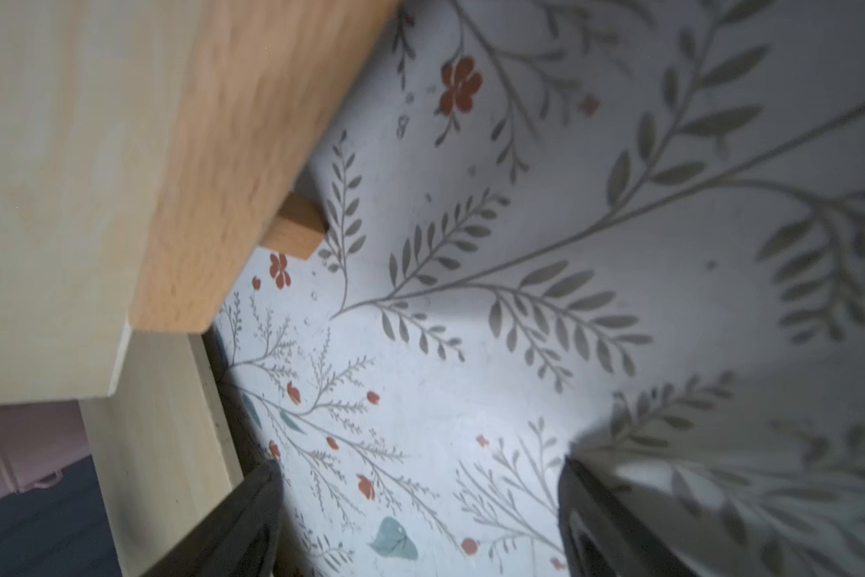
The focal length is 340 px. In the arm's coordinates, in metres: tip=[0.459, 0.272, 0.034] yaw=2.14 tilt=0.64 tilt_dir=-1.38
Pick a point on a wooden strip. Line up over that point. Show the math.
Wooden strip: at (281, 50)
Spot straight below the gripper: (464, 438)
Gap right in the picture ≈ -0.004 m
Gap up in the picture ≈ 0.092 m
Picture right, in the arm's axes = (cos(yaw), sin(yaw)) = (cos(2.14), sin(2.14)) = (-0.539, 0.842)
Picture up, in the arm's axes = (-sin(yaw), cos(yaw)) = (-0.842, -0.539)
Move = gap right * picture right + gap up * picture up = -0.004 * (-0.539, 0.842) + 0.092 * (-0.842, -0.539) = (-0.075, -0.053) m
Target = tip + move = (0.459, 0.272) + (-0.075, -0.053) = (0.384, 0.219) m
Distance to move = sqrt((-0.075)^2 + (-0.053)^2) = 0.092 m
Lined up before moving (within 0.02 m)? 0.092 >= 0.02, so no
